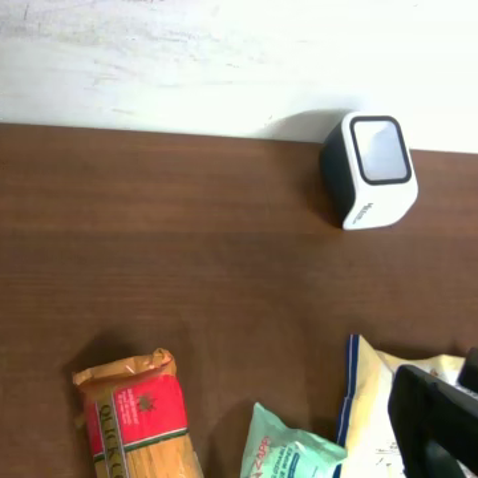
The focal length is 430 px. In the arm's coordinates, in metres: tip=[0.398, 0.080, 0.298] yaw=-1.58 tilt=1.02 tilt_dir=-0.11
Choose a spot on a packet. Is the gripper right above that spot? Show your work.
Packet: pixel (287, 452)
Going straight down, the gripper lands at: (112, 475)
Offset right in the image ~ 0.142 m
Offset up in the image ~ 0.018 m
Image right, in the arm's axes = (cos(yaw), sin(yaw)) = (cos(-1.58), sin(-1.58)) = (-0.009, -1.000)
Image up, in the arm's axes = (-sin(yaw), cos(yaw)) = (1.000, -0.009)
Move = offset right * image right + offset up * image up = 0.142 * (-0.009, -1.000) + 0.018 * (1.000, -0.009) = (0.017, -0.142) m
New position = tip + move = (0.398, 0.080) + (0.017, -0.142) = (0.415, -0.062) m
Distance to move = sqrt(0.017**2 + (-0.142)**2) = 0.143 m
Lined up (within 0.02 m)? 0.143 >= 0.02, so no
